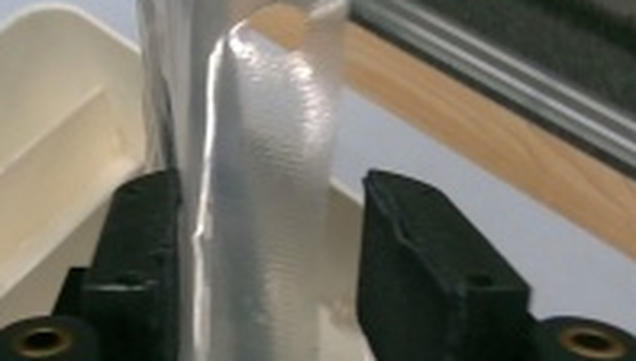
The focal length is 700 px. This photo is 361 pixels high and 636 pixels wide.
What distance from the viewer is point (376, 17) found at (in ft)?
4.121

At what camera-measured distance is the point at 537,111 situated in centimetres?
119.1

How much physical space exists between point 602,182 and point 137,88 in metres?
0.269

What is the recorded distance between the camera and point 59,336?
0.219ft

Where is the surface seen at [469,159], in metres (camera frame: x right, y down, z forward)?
(0.085, -0.012, 0.422)

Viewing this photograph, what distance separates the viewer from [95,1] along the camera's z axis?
17.27 inches

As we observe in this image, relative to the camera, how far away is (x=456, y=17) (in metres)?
1.315

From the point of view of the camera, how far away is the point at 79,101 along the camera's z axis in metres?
0.351

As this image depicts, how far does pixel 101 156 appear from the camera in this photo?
0.359 meters

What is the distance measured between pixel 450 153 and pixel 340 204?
135mm

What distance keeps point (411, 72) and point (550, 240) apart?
0.138 metres

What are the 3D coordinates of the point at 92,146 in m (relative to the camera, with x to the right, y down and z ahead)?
(-0.116, -0.017, 0.345)

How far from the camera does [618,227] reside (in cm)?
41.0

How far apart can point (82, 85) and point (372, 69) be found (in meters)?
0.189

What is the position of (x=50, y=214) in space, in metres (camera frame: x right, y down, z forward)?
(-0.138, 0.017, 0.345)

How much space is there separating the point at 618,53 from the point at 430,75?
961 mm

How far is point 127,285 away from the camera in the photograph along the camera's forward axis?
0.072m
